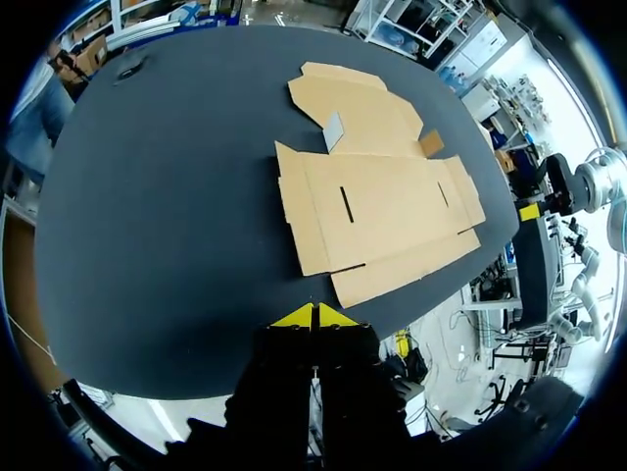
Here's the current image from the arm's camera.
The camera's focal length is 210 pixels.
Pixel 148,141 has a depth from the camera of 17.6 centimetres.
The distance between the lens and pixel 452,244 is 26.5 centimetres.
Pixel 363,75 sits 33.1 centimetres from the camera.
